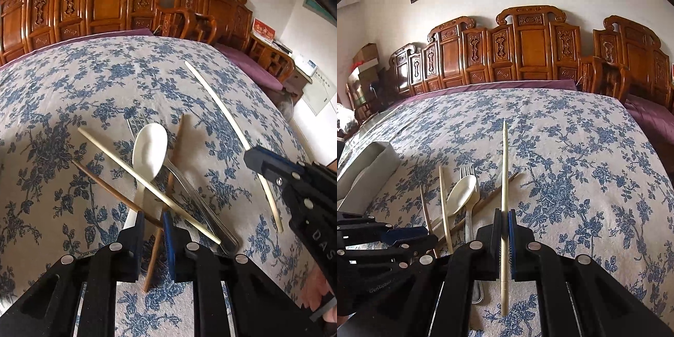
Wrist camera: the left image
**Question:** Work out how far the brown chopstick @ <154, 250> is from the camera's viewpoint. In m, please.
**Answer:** About 0.124m

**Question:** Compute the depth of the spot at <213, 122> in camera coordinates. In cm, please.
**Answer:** About 21.9cm

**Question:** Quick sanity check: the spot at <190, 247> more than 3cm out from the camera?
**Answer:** Yes

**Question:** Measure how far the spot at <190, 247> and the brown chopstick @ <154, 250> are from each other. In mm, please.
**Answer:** About 58mm

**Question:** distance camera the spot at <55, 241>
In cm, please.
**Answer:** About 10.6cm

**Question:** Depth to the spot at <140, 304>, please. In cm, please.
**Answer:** About 9.7cm

